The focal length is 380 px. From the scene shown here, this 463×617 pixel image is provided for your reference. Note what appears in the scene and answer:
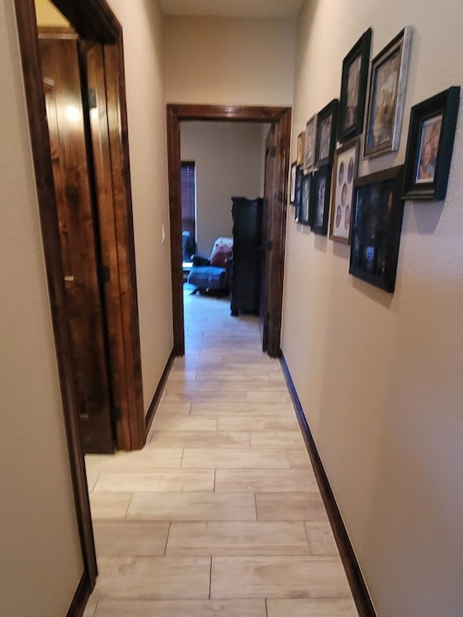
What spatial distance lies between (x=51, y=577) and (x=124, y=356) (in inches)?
42.4

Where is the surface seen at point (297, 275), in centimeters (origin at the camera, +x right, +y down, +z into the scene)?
(49, -24, 279)

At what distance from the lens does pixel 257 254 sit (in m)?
4.69

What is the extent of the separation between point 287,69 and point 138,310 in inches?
90.2

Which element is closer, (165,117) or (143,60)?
(143,60)

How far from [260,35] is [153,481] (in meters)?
3.25

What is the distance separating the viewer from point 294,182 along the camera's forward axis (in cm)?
289

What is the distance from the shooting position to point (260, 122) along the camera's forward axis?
3174mm

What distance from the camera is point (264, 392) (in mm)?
2894

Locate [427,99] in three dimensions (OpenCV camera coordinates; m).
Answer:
(0.48, -0.51, 0.93)

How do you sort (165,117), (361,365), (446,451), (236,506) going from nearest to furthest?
(446,451) → (361,365) → (236,506) → (165,117)

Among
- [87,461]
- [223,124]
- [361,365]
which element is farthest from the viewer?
[223,124]

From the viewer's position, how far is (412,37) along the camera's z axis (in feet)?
3.43

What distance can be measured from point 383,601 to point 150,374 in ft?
5.89

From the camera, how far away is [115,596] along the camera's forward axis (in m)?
1.36

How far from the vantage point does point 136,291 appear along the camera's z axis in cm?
213

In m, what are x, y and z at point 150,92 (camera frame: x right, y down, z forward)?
(-0.53, -1.41, 2.54)

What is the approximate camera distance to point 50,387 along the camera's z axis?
1.09 meters

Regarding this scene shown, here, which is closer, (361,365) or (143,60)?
(361,365)

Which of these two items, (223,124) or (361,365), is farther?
(223,124)

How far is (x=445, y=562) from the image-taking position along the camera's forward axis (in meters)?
0.82

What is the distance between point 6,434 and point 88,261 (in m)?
1.16

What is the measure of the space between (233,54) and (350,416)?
2883 millimetres
